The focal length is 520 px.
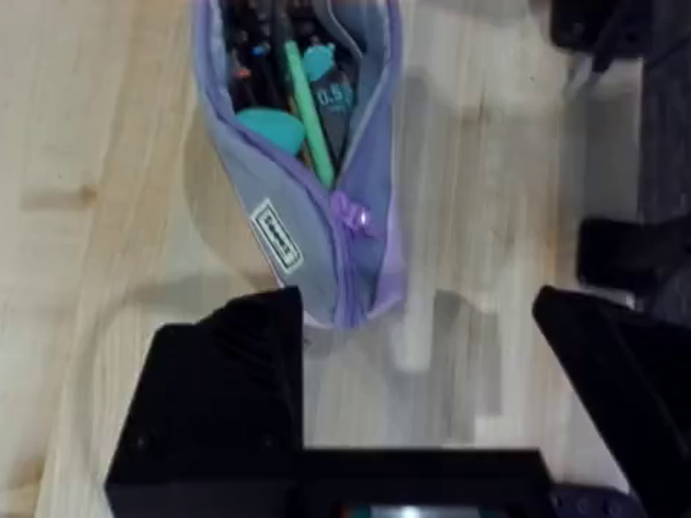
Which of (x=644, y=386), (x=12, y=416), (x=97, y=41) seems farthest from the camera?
(x=97, y=41)

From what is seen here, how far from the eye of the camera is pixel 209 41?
0.255 meters

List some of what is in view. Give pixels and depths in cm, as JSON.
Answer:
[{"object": "green pen", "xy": [307, 115], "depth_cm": 30.6}, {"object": "bag", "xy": [304, 202], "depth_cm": 25.3}]

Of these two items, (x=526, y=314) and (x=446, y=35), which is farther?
(x=446, y=35)

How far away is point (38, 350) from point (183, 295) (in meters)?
0.092

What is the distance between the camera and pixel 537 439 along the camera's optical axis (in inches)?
13.47

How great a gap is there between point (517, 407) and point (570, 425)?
36 mm

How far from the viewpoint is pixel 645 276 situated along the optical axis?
34.6 cm

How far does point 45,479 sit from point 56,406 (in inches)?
1.65

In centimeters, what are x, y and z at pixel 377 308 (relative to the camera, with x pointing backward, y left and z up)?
(-32.1, -1.9, -3.0)

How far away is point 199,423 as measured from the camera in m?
0.122

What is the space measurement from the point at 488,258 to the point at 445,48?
150 mm

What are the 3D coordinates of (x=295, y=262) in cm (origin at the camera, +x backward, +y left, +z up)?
(-28.1, 2.7, -0.2)

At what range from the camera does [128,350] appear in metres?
0.310

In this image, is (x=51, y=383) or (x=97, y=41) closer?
(x=51, y=383)

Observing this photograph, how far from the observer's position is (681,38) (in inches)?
57.62

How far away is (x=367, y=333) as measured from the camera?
1.099 feet

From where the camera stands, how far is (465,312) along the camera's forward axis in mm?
347
